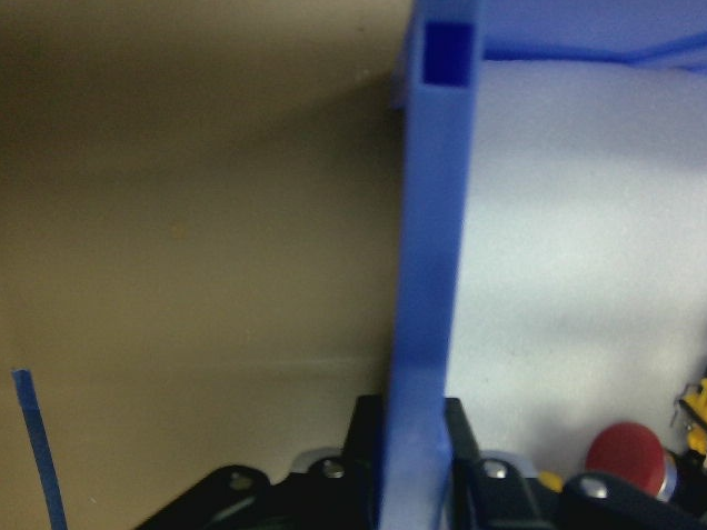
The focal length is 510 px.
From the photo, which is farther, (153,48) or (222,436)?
(222,436)

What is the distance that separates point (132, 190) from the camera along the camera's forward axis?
9.37 inches

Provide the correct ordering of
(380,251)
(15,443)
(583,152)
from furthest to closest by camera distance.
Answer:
1. (15,443)
2. (380,251)
3. (583,152)

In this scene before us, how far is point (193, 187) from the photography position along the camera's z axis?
23.7 centimetres

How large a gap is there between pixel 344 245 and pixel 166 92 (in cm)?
10.3

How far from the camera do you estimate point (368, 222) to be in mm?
234

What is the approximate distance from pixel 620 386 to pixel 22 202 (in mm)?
285

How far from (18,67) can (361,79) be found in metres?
0.152

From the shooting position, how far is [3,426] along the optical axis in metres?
0.271

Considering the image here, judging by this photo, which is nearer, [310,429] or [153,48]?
[153,48]

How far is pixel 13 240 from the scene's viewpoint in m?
0.246

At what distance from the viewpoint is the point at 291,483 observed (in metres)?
0.108

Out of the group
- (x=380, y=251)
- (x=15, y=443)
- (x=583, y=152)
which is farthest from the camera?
(x=15, y=443)

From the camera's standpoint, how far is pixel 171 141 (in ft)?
0.763

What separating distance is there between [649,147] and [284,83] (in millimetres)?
153

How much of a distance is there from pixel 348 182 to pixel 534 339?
0.349 feet

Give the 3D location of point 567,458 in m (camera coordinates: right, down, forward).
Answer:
(0.098, 0.089, 0.234)

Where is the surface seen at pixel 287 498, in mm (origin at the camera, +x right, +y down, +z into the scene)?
(-13, 47, 103)

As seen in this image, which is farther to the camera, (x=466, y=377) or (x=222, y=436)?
(x=222, y=436)

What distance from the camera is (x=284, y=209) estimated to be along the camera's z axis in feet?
0.773

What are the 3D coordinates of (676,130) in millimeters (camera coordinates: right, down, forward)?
(129, -54, 203)

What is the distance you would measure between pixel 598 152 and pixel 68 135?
0.751 feet

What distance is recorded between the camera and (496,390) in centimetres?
22.7
